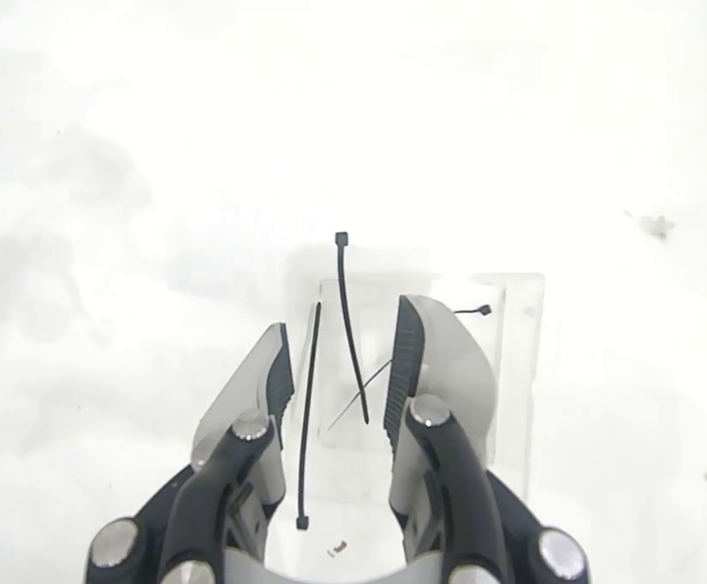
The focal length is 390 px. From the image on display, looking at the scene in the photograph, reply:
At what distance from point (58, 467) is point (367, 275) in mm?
215

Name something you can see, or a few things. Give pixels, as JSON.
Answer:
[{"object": "clear plate", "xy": [517, 379]}, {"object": "straight zip tie", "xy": [307, 417]}, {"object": "curved zip tie", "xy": [346, 314]}, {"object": "small zip tie", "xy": [486, 309]}]

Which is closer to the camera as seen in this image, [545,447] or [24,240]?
[545,447]

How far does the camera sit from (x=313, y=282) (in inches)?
7.42

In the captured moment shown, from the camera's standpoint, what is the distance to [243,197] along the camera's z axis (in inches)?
7.61

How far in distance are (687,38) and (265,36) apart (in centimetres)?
17.6

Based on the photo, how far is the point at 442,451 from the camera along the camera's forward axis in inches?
3.10

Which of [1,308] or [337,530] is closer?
[337,530]

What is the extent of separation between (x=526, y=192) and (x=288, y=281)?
11.6cm

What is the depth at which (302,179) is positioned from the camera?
0.620 ft

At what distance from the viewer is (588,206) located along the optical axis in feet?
0.56

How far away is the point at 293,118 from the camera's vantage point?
0.621 ft

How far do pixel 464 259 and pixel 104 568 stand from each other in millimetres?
163

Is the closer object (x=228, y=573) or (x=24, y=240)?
(x=228, y=573)

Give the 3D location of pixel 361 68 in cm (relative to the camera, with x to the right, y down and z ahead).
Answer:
(0.3, -10.1, 18.4)

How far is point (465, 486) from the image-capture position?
0.07m

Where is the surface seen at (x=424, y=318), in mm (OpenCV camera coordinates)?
(20, 8, 108)

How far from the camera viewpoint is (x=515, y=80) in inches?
6.86
